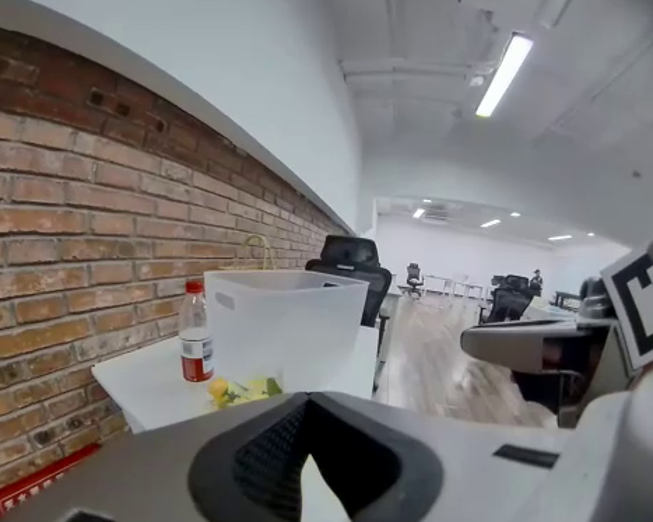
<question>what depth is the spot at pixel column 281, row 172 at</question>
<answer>966mm.</answer>
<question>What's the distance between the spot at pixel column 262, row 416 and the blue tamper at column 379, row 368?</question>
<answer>I can't tell, because I don't see any blue tamper.</answer>
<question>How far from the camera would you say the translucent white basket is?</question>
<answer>307mm.</answer>
